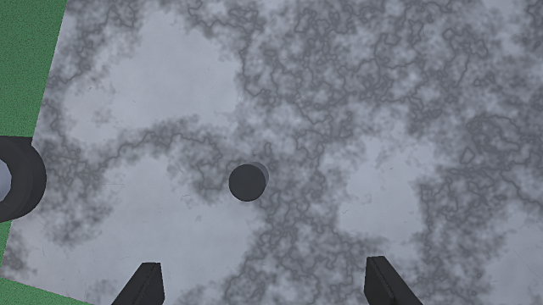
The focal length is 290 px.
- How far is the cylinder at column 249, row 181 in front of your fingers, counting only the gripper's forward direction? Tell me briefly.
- Still 10.3cm.
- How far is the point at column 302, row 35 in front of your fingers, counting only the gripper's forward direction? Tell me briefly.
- Still 19.0cm.
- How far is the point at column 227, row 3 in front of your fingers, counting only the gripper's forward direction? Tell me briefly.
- Still 20.4cm.
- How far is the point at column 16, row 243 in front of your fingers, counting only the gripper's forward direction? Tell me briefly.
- Still 15.6cm.
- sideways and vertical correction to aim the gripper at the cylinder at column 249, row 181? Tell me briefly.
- Move 1.2cm to the left and 1.1cm up.
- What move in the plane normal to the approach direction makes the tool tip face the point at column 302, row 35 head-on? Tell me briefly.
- You'd go 4.1cm to the right and 13.6cm up.
